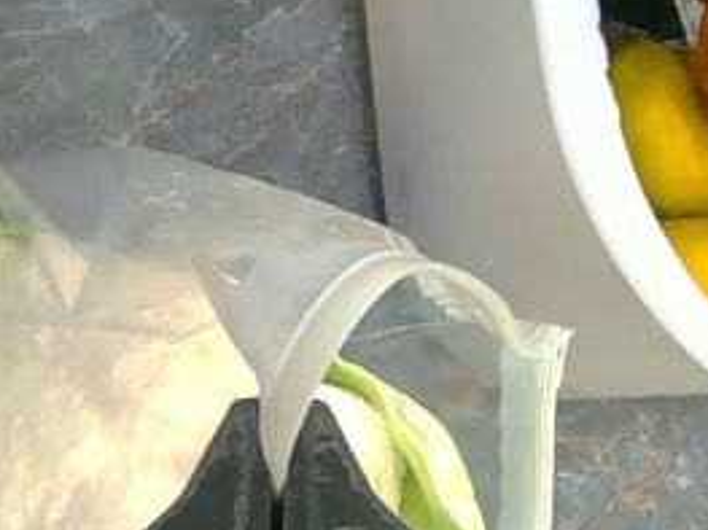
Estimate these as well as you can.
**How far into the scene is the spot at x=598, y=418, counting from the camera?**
438 millimetres.

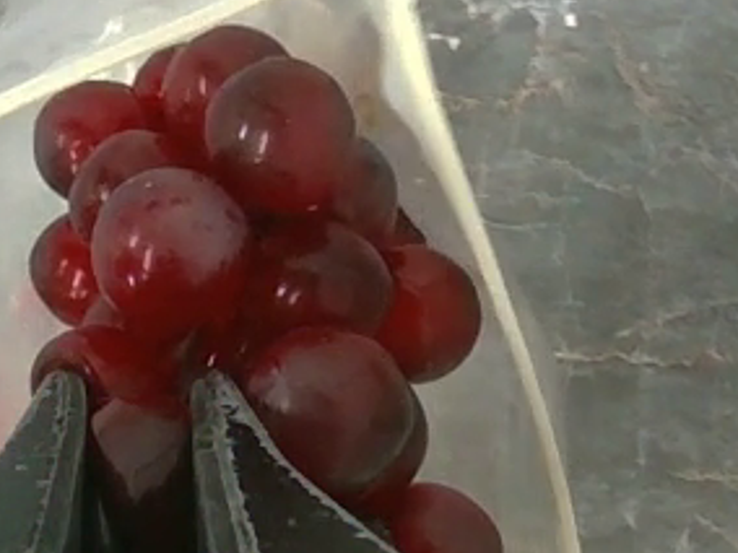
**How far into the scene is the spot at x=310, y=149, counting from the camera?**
141 millimetres.

